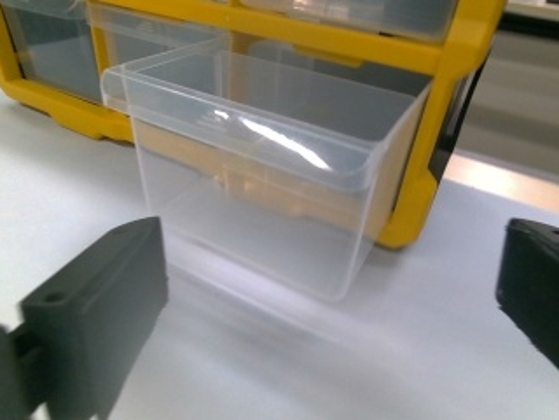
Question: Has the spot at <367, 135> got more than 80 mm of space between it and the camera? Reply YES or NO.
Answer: YES.

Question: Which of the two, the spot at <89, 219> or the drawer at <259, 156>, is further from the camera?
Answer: spot at <89, 219>

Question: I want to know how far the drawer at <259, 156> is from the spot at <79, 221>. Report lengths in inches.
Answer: 6.2

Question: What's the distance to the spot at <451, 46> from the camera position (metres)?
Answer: 0.162

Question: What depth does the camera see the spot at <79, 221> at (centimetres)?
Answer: 23.8

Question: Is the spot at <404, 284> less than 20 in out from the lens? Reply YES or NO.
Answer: YES.

